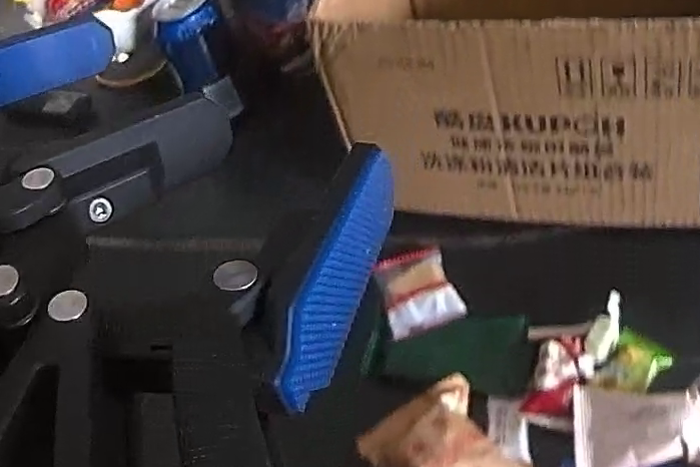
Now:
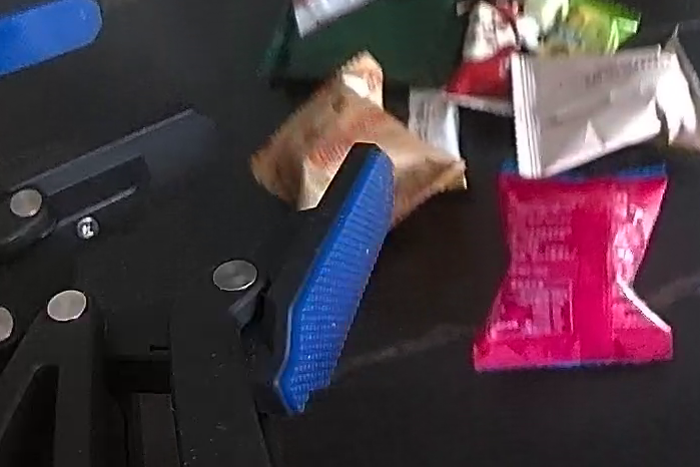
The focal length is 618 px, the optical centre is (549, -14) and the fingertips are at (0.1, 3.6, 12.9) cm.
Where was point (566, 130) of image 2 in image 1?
[612, 451]
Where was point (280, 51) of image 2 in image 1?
[377, 349]
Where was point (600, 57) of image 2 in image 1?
[641, 395]
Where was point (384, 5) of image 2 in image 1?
[467, 324]
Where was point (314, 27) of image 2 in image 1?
[407, 333]
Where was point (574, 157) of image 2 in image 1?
out of view
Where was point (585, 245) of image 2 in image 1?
out of view
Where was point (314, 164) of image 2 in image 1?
out of view
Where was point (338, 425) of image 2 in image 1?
out of view
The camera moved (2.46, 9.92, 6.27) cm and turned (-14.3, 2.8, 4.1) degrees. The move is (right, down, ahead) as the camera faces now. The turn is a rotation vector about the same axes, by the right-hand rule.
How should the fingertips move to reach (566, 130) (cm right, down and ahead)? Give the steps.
Match in image 1: (612, 451)
Lens distortion: too large to triangulate
Estimated depth ≈ 20.7 cm
Right of the camera = (x - centre x) · depth / focal length = (566 - 549) · 20.7 / 618 = 0.6 cm
Down from the camera = (y - centre y) · depth / focal length = (130 - (-14)) · 20.7 / 618 = 4.8 cm
Offset = (right, down, depth) - fingertips = (0.6, 4.8, 20.7) - (0.1, 3.6, 12.9) = (0.5, 1.2, 7.8) cm
Would closing now pinch that exact spot? no
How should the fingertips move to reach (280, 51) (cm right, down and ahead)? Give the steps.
Match in image 1: (377, 349)
Lens distortion: too large to triangulate
Estimated depth ≈ 26.4 cm
Right of the camera ≈ -12.3 cm
Down from the camera ≈ 3.0 cm
Offset = (right, down, depth) - fingertips = (-12.3, 3.0, 26.4) - (0.1, 3.6, 12.9) = (-12.4, -0.6, 13.5) cm
Would closing now pinch that exact spot? no
